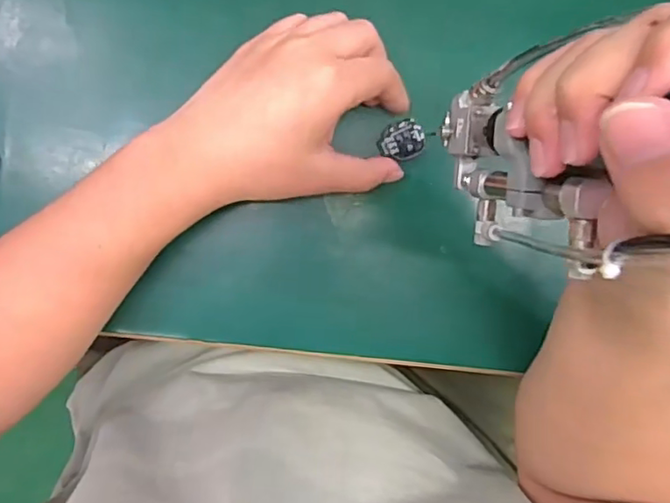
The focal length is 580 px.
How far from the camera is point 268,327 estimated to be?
38.7 centimetres

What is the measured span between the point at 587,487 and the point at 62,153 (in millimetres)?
374

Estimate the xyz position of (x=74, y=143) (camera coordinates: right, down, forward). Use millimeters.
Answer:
(-167, -69, 365)

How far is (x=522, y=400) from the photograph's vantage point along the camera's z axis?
38.4 centimetres

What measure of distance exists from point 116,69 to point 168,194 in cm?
11.4

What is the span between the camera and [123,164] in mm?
313

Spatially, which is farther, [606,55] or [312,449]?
[312,449]

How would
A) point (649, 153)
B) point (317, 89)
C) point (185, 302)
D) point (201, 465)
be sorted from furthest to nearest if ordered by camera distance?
point (185, 302) → point (201, 465) → point (317, 89) → point (649, 153)

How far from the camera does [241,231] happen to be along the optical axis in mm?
363

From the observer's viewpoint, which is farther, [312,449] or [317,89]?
[312,449]

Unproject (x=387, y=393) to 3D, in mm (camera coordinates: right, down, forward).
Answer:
(40, 109, 450)

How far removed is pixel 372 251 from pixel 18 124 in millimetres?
242

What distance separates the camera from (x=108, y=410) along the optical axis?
46.7cm

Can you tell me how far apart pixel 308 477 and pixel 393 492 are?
0.057 meters

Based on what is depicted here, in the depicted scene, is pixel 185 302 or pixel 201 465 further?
pixel 185 302

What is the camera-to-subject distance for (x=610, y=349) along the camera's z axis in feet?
0.935

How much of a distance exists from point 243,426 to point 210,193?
0.154m

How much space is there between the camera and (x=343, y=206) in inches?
14.89

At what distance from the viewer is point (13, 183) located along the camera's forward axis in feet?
1.197

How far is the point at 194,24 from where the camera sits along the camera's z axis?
14.36 inches

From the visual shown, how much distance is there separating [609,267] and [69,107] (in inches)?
12.82

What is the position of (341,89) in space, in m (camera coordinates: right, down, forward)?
(0.003, -0.086, 0.309)

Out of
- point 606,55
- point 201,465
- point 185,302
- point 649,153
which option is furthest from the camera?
point 185,302
